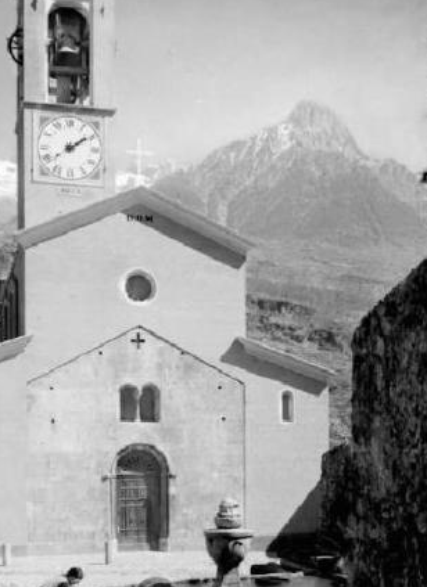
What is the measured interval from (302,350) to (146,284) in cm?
4284

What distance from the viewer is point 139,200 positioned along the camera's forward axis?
2679 centimetres

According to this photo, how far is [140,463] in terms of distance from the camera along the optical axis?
25.7 meters

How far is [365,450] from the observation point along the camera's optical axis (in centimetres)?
337

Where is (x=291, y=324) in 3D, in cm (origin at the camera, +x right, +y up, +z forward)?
(563, -224, 7354)

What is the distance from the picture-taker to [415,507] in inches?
118

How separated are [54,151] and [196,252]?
15.4 ft

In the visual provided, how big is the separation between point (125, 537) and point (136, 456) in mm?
2031

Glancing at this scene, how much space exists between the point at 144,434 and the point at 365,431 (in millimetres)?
22568

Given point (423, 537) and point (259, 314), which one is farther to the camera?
point (259, 314)

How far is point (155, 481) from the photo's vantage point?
25720 mm

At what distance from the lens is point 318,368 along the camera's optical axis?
26562 millimetres

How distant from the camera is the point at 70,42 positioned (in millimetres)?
27435

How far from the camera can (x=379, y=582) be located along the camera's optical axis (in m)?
3.31

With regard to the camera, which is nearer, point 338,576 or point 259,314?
point 338,576

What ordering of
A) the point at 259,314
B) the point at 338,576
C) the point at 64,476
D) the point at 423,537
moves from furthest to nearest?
1. the point at 259,314
2. the point at 64,476
3. the point at 338,576
4. the point at 423,537

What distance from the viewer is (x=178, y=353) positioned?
26372 millimetres

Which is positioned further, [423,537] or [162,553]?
[162,553]

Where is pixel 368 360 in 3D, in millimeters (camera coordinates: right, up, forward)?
(507, -221, 3364)

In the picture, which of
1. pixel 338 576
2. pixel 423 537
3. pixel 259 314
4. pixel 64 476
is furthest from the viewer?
pixel 259 314

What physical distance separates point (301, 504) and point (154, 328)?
587 centimetres

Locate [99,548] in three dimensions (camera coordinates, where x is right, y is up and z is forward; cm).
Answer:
(-276, -618, 2451)

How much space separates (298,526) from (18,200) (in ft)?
38.2
